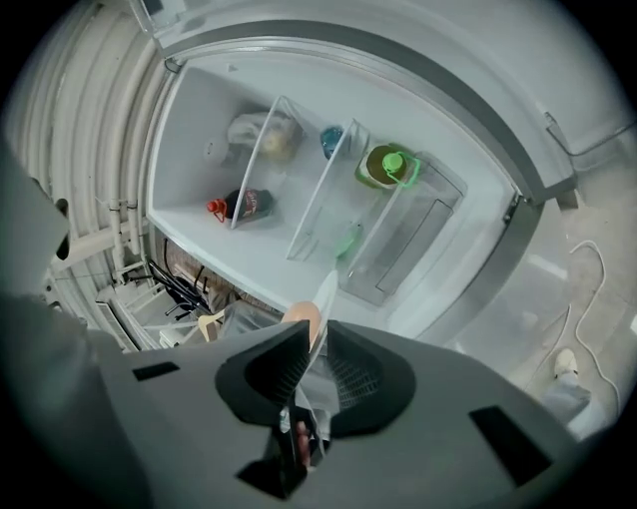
> Estimate depth: the spot at (265, 192). Answer in inches. No need to be exact. Return JSON.
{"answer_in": 22}
> Estimate depth: the spot at (266, 145). Answer in inches. No need to be exact. Return JSON.
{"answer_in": 16}
> Estimate depth: the spot at (342, 173). Answer in inches. No need to be exact. Return JSON.
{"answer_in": 22}
> Estimate depth: the spot at (370, 154). Answer in inches. No need to be exact. Return JSON.
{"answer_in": 11}
> Estimate depth: the spot at (216, 307). Answer in inches. No need to be exact. Return JSON.
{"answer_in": 22}
> Estimate depth: the spot at (200, 164). Answer in inches. No need to be exact. Return JSON.
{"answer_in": 14}
